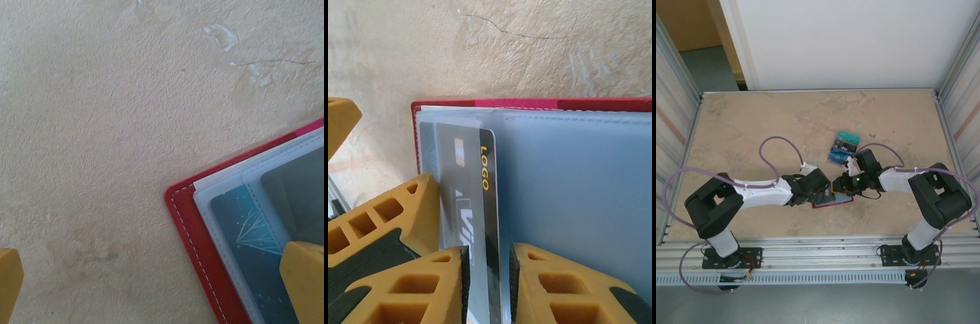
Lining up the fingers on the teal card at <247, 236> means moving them 3.6 cm right and 0.5 cm up.
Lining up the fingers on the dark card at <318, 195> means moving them 5.9 cm right and 2.0 cm up.
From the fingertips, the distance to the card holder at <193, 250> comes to 2.1 cm.
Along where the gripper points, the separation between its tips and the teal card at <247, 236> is 0.5 cm.
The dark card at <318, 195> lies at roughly 9.2 cm from the camera.
